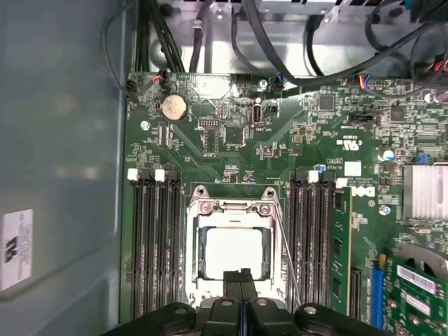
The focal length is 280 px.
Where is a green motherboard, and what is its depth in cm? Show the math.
Pixel: (325, 150)
Endpoints: (123, 196), (403, 203)
Size in pixels = sqrt((403 - 123)**2 + (203 - 196)**2) = 280 px
True size ~ 22.6 cm
Distance = focal length * true size / size in pixels = 280 * 22.6 / 280 = 22.6 cm
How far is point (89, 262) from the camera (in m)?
0.177
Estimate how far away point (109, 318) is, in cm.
21.5
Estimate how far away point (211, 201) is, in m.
0.218
